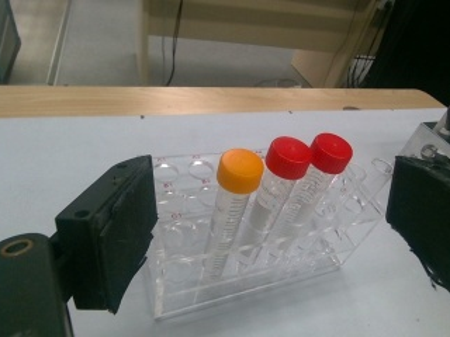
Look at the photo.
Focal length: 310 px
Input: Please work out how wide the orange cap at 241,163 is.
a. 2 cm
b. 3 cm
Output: a
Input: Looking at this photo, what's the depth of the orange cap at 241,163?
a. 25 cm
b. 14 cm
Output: b
